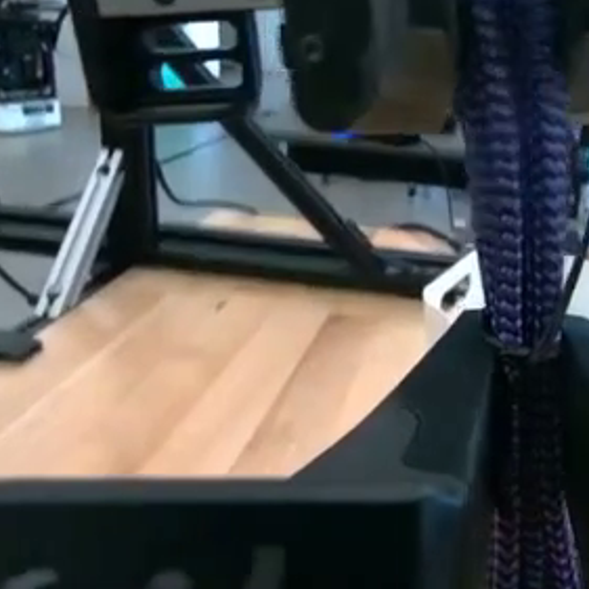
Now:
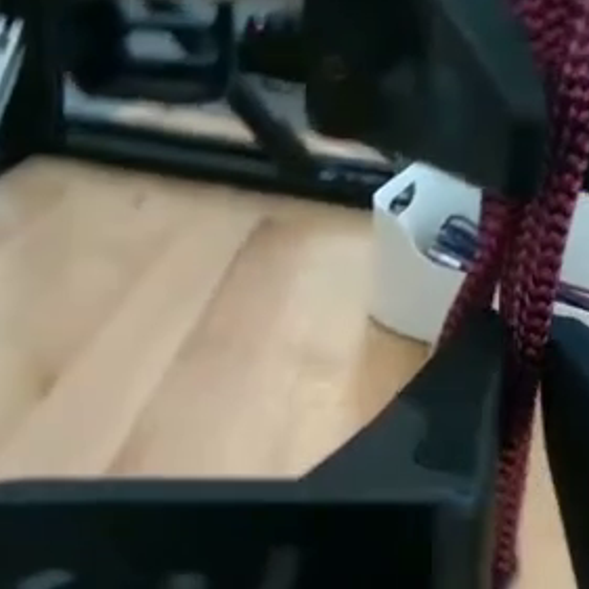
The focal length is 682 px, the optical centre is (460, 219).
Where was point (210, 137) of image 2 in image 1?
[284, 238]
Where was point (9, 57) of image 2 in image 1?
[110, 182]
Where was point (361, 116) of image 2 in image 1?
moved
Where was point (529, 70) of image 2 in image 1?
moved
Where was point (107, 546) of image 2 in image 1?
on the gripper
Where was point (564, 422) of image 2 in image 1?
on the gripper
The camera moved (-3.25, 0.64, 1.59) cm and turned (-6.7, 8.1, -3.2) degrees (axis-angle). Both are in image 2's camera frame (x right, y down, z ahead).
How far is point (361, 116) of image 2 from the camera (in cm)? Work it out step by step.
In image 1: it moved, so can't triangulate
Depth ≈ 12.2 cm
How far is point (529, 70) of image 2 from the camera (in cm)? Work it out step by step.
In image 1: it moved, so can't triangulate
Depth ≈ 8.7 cm
